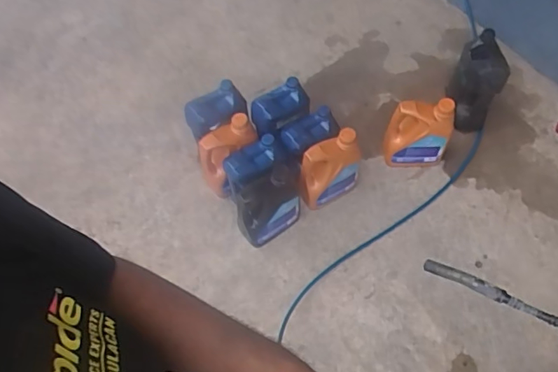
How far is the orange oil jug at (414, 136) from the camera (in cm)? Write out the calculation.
Endpoints: (385, 132), (452, 132)
Physical size ≈ 23.2 cm
Size in pixels = 452 − 385 = 67 px
Focal length ≈ 480 px
Depth = focal length × physical size / size in pixels = 480 × 23.2 / 67 = 166.2 cm
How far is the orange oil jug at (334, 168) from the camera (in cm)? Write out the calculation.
Endpoints: (353, 129), (309, 208)
Physical size ≈ 30.1 cm
Size in pixels = √((353 − 309)² + (208 − 129)²) = 90 px
Depth = focal length × physical size / size in pixels = 480 × 30.1 / 90 = 160.5 cm
